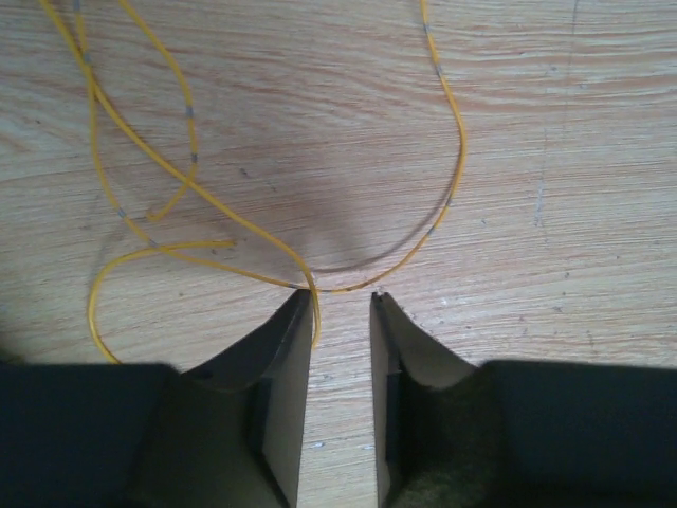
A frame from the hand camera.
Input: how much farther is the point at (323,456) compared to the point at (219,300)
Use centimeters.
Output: 4.0 cm
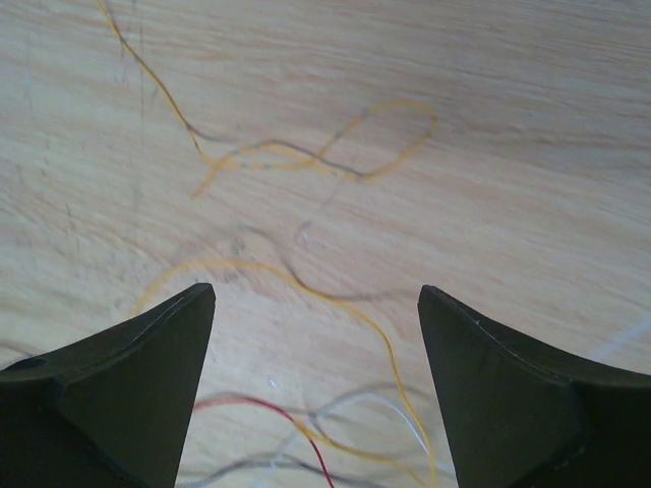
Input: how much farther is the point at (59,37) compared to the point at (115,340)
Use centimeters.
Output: 14.4 cm
